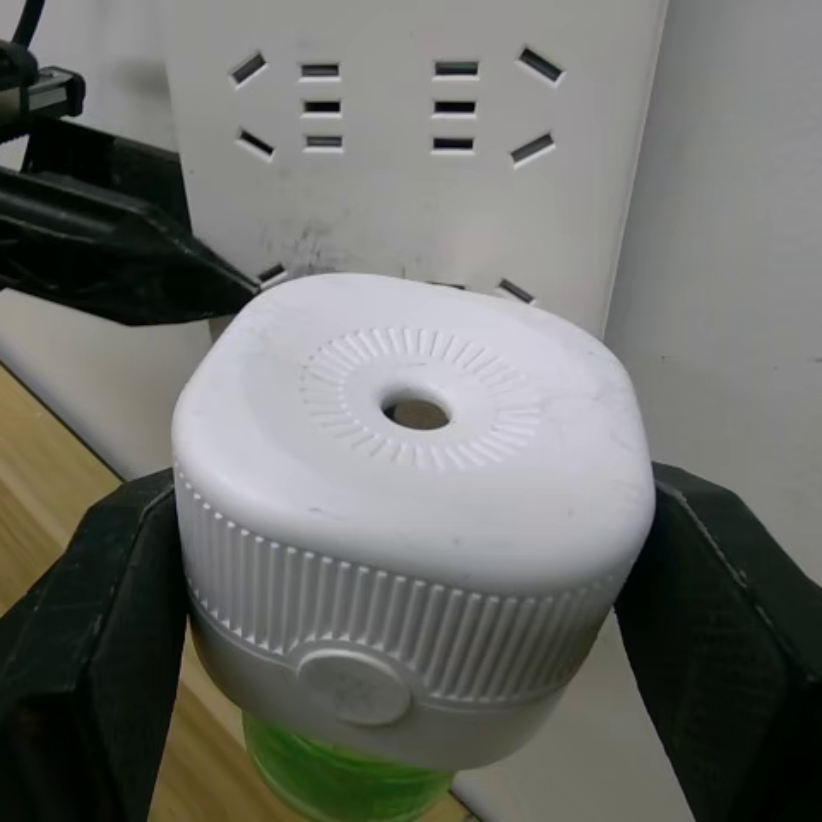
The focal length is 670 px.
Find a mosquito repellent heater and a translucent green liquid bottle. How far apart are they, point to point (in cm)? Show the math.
Mosquito repellent heater: pixel (416, 497), depth ~ 6.9 cm
Translucent green liquid bottle: pixel (329, 783), depth ~ 9.8 cm
Offset in the image plane ~ 4.7 cm
Depth offset = 9.8 - 6.9 = 2.9 cm
Distance = sqrt(offset in the image plane**2 + depth offset**2) = sqrt(4.7**2 + 2.9**2) = 5.5 cm
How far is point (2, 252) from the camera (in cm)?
14.0
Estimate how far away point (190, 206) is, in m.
0.144
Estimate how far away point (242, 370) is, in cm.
8.5
